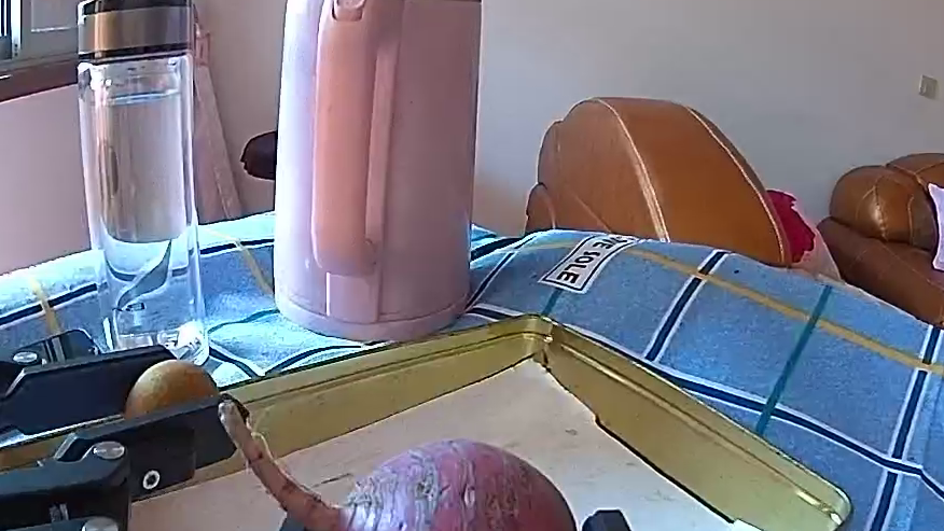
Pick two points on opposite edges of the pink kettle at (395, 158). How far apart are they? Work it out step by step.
Actual size ≈ 12.4 cm
Endpoints: (278, 153), (474, 162)
Size in pixels = √((474 - 278)² + (162 - 153)²) = 196 px
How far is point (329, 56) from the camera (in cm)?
28.8
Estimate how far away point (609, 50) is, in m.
2.193
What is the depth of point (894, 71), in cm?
205.8
